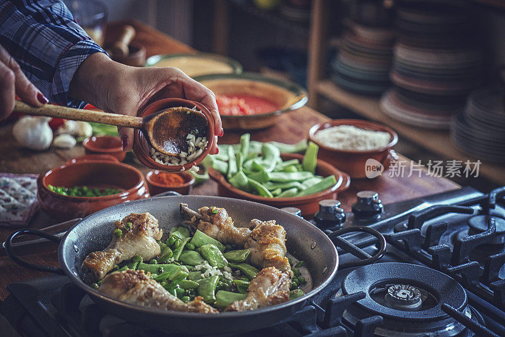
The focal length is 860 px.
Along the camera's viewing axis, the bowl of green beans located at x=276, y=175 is 121.9cm out.
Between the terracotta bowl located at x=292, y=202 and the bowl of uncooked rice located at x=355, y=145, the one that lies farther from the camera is the bowl of uncooked rice.
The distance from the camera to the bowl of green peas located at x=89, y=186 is 119.0cm.
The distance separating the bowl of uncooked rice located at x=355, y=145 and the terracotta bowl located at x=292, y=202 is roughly 21.8cm.
